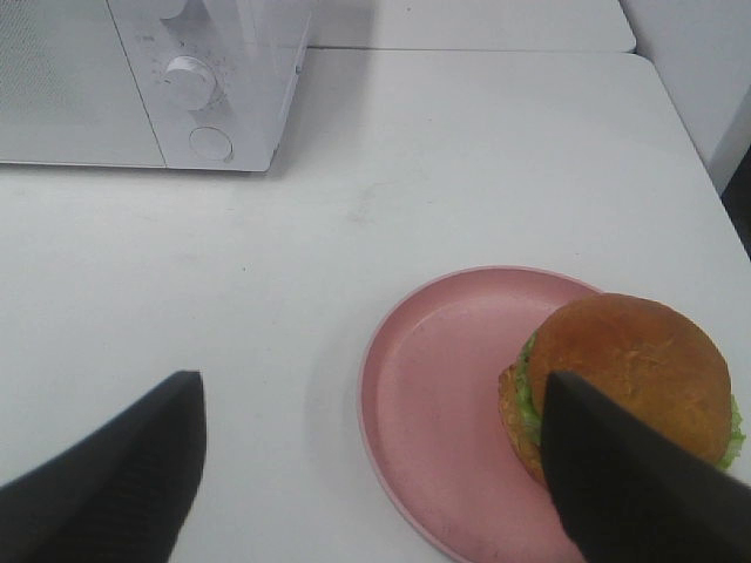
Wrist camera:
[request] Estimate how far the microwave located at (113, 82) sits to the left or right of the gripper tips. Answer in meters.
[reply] That's 0.199 meters to the left.
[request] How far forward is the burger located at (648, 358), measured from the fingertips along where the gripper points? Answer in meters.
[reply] 0.137 meters or so.
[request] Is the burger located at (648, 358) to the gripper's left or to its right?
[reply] Right, I think.
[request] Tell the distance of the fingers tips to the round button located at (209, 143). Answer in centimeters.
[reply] About 42.9 centimeters.
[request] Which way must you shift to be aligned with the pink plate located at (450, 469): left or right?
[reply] Right for the pink plate located at (450, 469).
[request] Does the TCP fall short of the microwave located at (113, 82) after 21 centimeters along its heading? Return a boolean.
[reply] True
